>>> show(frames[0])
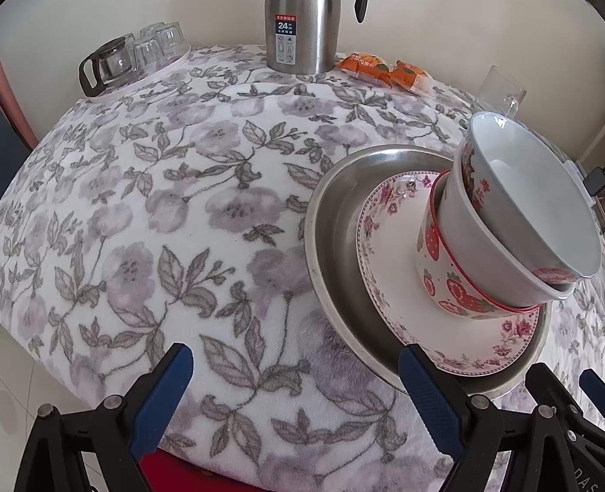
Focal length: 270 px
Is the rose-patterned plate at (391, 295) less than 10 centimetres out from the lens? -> no
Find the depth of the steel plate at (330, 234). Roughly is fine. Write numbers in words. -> nineteen centimetres
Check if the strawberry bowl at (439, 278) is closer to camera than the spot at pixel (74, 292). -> yes
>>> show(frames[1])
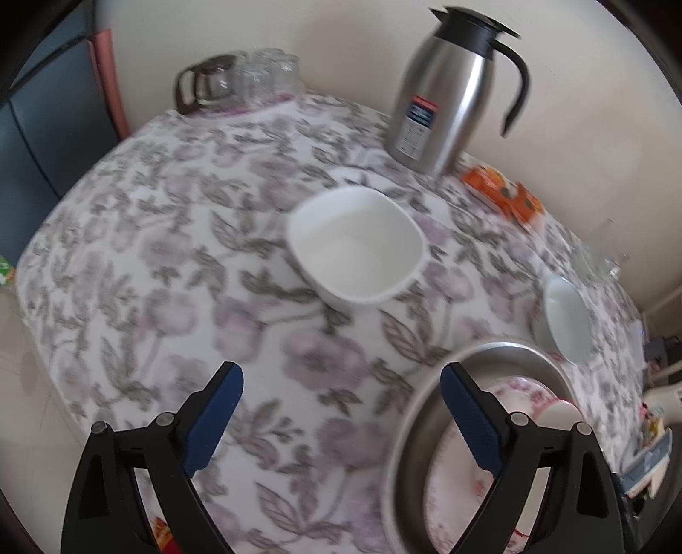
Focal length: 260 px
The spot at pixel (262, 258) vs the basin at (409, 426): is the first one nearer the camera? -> no
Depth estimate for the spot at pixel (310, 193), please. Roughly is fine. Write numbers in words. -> thirty centimetres
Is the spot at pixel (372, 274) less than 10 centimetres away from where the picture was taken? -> no
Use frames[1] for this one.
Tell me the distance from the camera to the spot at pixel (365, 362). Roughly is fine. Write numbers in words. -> twenty-three centimetres
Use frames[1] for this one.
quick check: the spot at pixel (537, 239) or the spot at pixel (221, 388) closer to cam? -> the spot at pixel (221, 388)
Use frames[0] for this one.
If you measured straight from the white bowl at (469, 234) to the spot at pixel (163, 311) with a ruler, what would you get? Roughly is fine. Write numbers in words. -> twenty-three centimetres
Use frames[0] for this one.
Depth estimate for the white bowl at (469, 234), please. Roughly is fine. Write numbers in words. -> eleven centimetres
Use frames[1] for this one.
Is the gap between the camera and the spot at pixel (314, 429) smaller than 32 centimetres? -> yes
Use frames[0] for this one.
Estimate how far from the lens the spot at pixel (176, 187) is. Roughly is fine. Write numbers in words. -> twenty-seven centimetres
